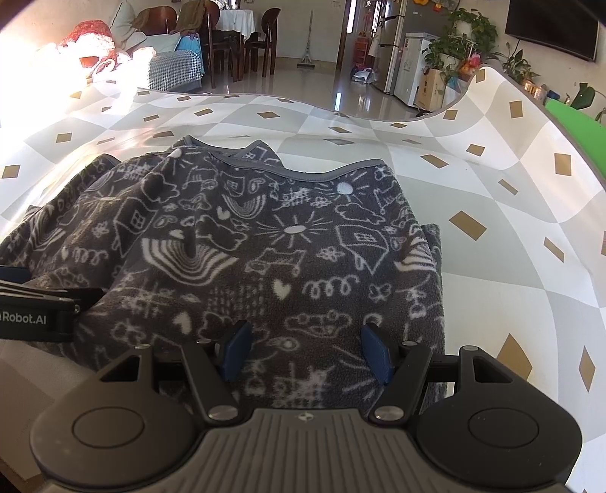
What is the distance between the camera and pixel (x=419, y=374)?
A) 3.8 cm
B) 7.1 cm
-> B
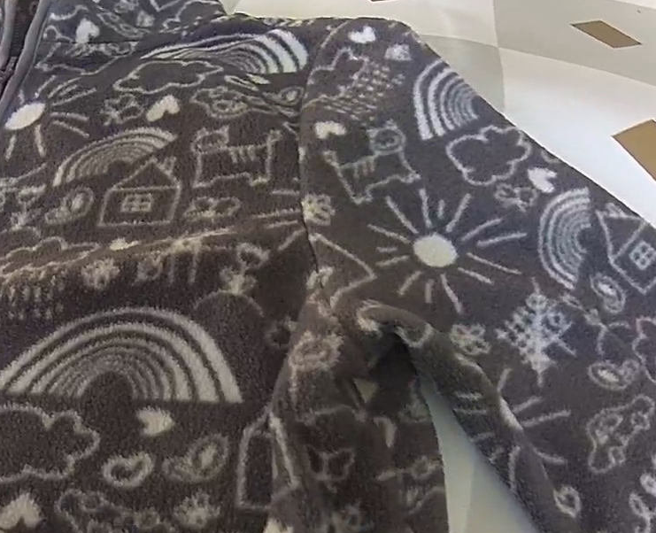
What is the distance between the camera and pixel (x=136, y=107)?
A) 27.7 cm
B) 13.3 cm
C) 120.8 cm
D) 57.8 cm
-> A
